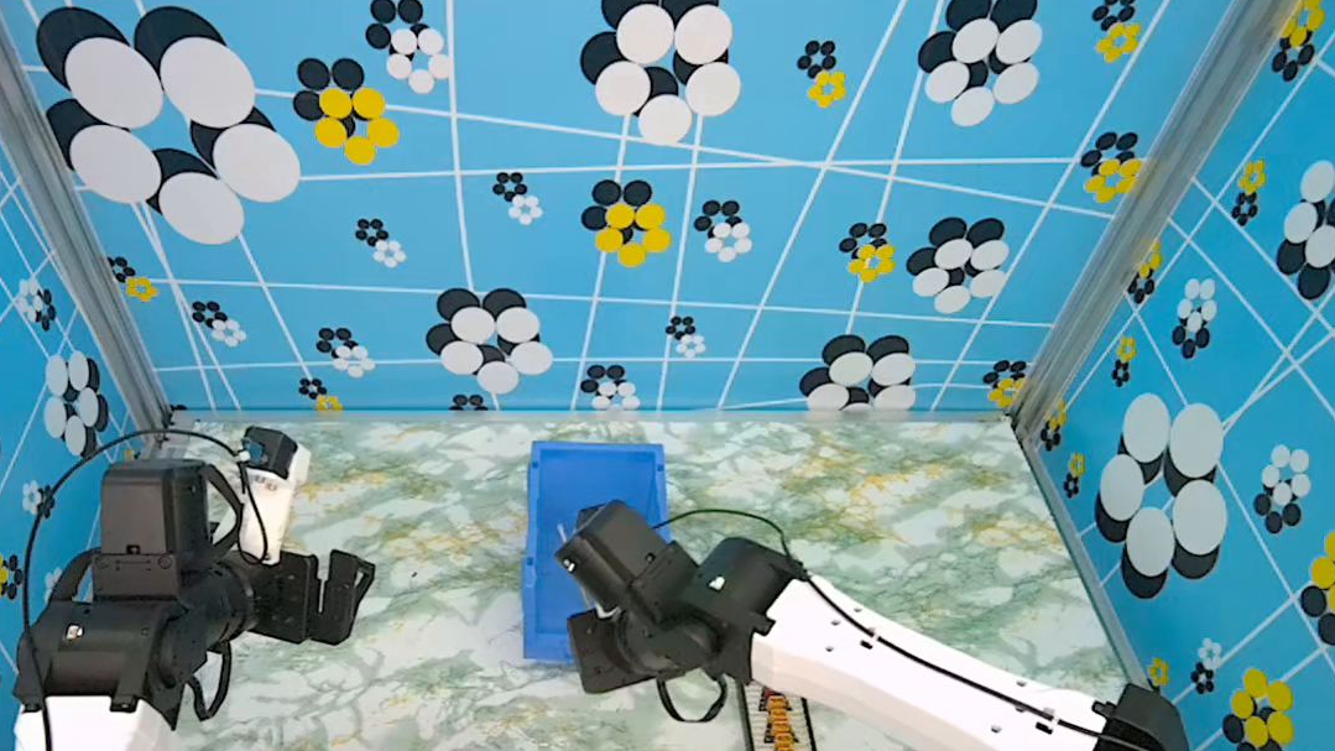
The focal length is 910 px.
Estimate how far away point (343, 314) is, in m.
1.141
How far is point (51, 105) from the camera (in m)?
0.934
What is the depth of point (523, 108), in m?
0.950
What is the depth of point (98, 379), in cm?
112.9
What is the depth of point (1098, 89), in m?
0.917
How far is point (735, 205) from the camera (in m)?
1.034
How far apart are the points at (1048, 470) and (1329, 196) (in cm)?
48.1
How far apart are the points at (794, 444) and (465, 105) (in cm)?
58.8
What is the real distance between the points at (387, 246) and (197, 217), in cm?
21.5
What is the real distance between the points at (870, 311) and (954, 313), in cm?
10.4
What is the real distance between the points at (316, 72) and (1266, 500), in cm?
100.9
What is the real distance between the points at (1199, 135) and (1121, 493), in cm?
39.0
